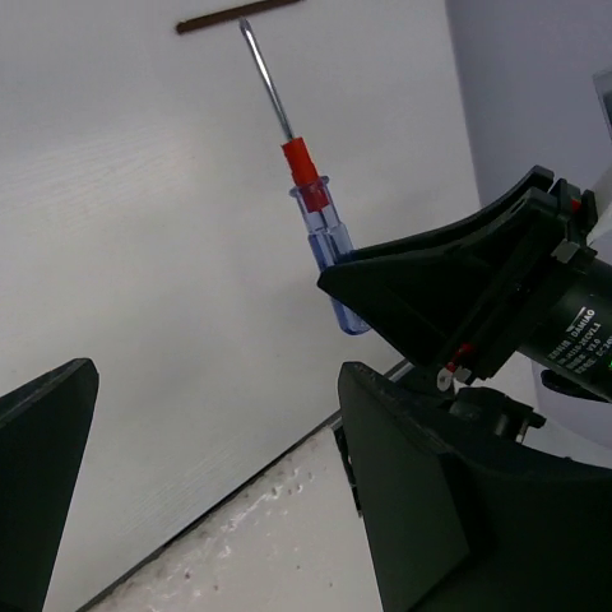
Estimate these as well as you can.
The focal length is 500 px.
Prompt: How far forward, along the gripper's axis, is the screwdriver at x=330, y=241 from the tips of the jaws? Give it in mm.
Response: 124

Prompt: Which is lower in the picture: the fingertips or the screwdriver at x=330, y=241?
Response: the fingertips

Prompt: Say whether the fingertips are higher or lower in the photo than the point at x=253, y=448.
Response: higher

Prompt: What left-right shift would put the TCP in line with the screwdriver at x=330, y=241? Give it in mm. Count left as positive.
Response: -57

